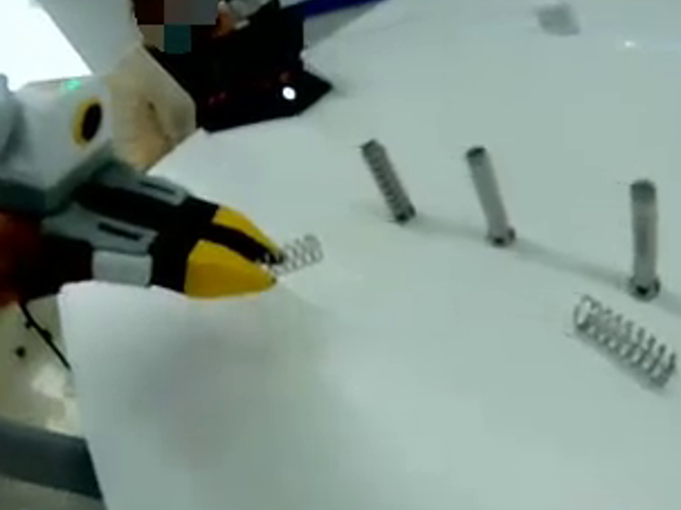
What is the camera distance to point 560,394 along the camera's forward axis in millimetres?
172

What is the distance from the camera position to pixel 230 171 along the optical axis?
52.3cm

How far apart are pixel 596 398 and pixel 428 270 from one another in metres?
0.121

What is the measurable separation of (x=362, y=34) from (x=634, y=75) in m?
0.516

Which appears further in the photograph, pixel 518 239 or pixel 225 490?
pixel 518 239

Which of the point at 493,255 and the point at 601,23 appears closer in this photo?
the point at 493,255

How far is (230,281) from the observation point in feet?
0.783

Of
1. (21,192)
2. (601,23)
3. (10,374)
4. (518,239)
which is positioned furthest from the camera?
(10,374)

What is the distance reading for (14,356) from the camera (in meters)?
2.384

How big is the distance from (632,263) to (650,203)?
0.183 feet

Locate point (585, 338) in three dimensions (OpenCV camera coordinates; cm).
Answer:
(10.8, 3.4, 18.5)

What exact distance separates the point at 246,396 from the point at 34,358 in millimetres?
2623

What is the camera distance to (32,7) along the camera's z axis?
315.6 centimetres

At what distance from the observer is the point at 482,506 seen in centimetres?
15.3

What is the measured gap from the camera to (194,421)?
252mm

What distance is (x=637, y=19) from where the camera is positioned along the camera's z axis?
0.394m

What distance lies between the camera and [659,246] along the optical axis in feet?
0.654

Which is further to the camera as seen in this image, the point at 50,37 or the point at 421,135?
the point at 50,37

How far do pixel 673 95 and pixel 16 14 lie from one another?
466.9 cm

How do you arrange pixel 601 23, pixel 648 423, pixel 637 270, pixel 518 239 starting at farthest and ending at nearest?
1. pixel 601 23
2. pixel 518 239
3. pixel 637 270
4. pixel 648 423

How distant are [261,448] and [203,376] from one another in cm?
7.9

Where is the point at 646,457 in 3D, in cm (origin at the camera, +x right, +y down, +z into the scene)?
(11.5, 7.0, 13.5)

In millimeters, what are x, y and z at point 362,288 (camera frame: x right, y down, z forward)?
(13, 20, 275)
